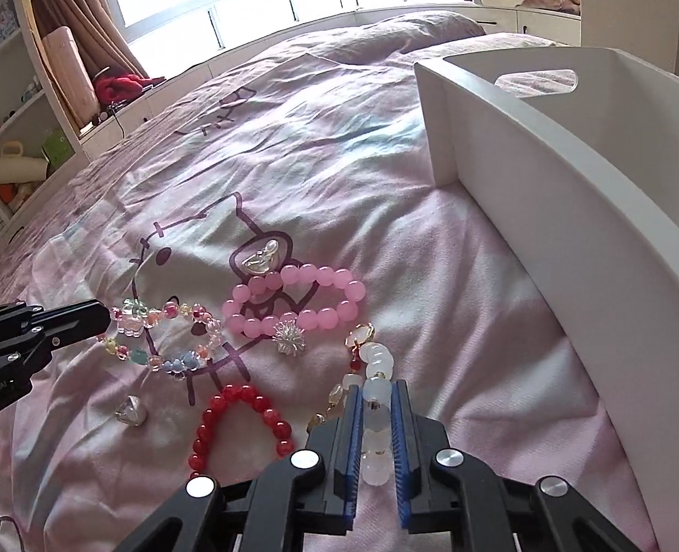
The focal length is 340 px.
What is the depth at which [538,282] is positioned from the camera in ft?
0.528

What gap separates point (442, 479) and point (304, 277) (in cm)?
16.1

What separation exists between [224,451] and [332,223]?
158mm

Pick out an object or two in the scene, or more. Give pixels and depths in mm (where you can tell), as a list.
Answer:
- white bead bracelet (379, 365)
- red bracelet (241, 420)
- white box (627, 227)
- silver heart charm (131, 412): 171 mm
- silver ring (263, 260)
- pink bracelet (296, 299)

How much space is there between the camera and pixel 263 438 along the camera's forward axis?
0.526 feet

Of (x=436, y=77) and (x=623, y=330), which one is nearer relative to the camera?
(x=623, y=330)

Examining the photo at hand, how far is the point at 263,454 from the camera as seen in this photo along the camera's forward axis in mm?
155

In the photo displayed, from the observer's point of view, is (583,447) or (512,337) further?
(512,337)

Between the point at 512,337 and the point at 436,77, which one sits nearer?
the point at 512,337

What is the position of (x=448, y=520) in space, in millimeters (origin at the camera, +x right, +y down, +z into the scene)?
(23, 53, 57)

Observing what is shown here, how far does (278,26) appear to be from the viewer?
2048 millimetres

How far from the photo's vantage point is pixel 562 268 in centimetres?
12.5

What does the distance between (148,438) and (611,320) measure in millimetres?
245

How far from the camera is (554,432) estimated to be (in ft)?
0.388

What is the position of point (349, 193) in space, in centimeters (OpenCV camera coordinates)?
(0.6, -6.1, 24.5)

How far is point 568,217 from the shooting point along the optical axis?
0.342 feet

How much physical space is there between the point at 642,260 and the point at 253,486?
118mm

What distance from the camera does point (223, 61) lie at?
139.8 centimetres
